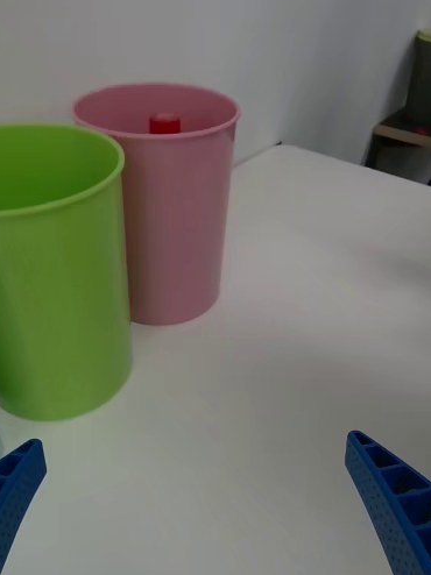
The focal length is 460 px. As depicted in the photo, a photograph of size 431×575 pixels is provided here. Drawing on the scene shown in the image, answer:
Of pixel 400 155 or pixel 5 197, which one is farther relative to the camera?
pixel 400 155

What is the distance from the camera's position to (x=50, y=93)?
0.517 metres

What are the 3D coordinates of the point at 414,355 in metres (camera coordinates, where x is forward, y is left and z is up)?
(0.496, -0.214, -0.074)

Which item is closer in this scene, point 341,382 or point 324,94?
point 341,382

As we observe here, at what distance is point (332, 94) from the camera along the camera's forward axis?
112.5 cm

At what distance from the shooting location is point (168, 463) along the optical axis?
1.278 feet

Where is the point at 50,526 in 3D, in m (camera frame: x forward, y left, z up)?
(0.343, 0.130, -0.189)

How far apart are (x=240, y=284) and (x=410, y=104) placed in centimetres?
126.9

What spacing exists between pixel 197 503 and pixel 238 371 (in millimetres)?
152

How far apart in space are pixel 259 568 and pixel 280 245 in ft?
1.494

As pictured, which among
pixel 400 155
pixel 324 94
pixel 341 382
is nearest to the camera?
pixel 341 382

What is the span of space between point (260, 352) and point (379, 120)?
123.5cm

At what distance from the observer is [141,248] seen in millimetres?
468

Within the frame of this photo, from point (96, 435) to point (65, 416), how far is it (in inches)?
1.42

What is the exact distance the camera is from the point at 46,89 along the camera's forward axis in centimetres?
51.1

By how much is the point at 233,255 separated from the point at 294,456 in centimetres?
32.9

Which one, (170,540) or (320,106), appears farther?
(320,106)

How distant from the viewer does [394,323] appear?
543 millimetres

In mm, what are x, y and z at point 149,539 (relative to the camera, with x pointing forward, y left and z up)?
(335, 50, -193)

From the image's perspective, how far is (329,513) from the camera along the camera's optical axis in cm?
35.2

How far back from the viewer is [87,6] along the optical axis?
516 mm

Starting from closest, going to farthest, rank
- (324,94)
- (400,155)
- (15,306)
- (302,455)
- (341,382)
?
(15,306)
(302,455)
(341,382)
(324,94)
(400,155)

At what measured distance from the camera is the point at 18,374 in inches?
14.94
